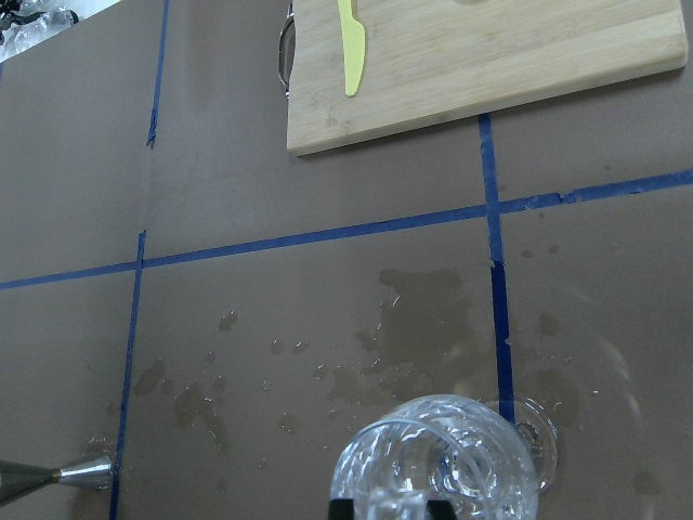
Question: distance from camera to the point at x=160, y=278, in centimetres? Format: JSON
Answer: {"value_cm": 55.5}

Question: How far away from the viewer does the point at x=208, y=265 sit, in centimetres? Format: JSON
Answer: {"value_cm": 52.4}

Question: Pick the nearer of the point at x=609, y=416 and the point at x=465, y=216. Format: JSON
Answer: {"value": "point at x=609, y=416"}

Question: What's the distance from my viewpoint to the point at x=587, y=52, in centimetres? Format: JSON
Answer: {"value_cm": 37.0}

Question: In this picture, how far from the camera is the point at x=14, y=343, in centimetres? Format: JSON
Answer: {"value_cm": 65.9}

